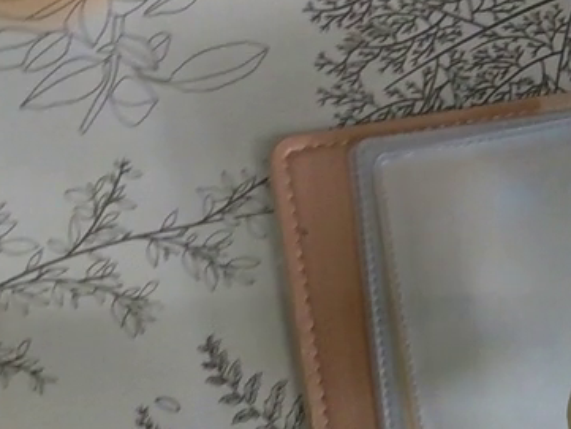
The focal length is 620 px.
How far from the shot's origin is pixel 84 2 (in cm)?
11.9

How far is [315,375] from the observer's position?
0.427 feet

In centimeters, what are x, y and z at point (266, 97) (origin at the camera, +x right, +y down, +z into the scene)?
(-0.4, -2.4, 12.7)

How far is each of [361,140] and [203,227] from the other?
37mm

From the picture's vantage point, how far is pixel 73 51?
4.70 inches

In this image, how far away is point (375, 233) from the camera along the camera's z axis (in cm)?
12.8

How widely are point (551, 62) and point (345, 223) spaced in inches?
2.33

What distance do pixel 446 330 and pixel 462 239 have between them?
0.062 feet

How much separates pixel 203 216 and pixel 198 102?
2.3cm

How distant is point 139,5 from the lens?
0.396ft

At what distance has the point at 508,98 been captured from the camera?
0.136 m

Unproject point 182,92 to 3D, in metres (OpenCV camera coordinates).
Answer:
(-0.021, -0.025, 0.124)

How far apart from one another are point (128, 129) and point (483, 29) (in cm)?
7.9

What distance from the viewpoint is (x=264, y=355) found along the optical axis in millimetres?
131

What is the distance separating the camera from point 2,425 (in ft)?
0.405

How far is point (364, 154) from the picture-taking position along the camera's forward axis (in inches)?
5.01

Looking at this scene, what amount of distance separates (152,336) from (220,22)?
2.59 inches

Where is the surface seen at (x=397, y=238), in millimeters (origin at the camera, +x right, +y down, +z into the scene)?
(23, 5, 128)
